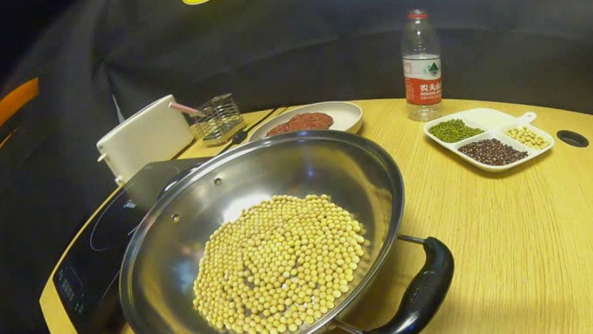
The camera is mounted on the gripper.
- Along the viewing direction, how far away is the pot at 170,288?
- Depth: 23.8 centimeters.
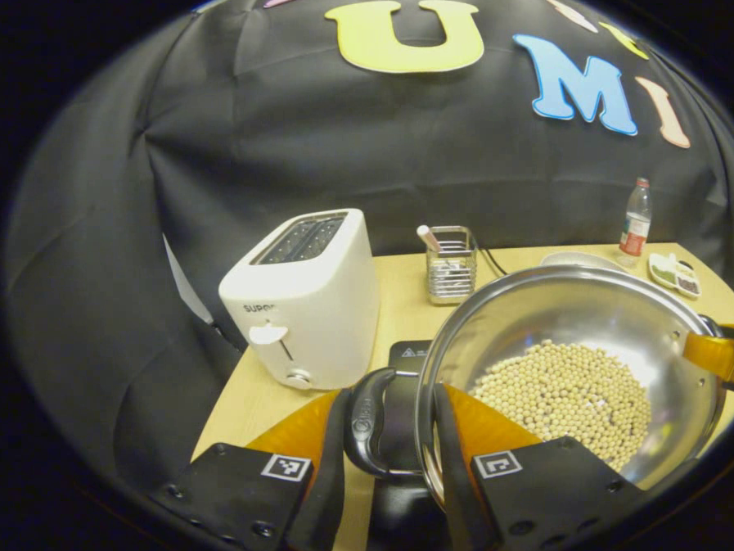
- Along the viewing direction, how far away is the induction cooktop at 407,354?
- Depth: 25.4 centimeters.
